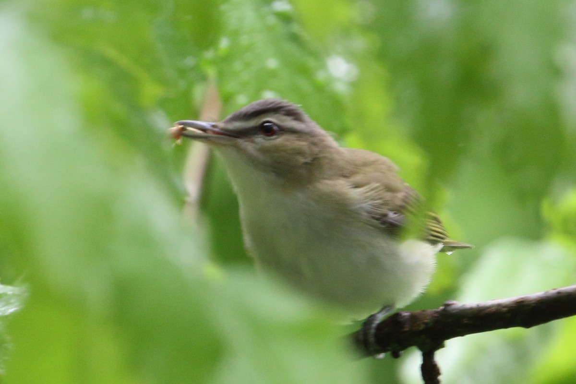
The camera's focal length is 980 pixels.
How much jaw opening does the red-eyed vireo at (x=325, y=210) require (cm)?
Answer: Probably around 4.1 centimetres.
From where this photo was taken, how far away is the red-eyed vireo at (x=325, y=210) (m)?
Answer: Around 0.255 metres.
